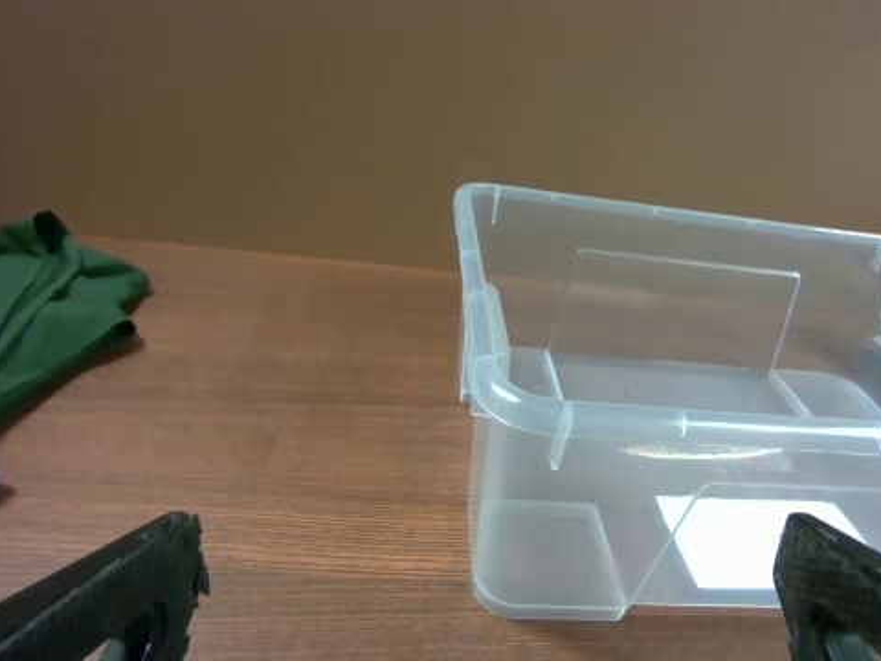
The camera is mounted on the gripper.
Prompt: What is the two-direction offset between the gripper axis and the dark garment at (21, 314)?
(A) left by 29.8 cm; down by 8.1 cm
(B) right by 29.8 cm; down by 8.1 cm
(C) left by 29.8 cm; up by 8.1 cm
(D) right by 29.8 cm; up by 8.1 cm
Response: A

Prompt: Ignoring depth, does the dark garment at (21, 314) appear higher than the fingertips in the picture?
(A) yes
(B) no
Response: A

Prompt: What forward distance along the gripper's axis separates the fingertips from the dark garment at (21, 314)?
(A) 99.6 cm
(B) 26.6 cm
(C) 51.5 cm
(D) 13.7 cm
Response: B

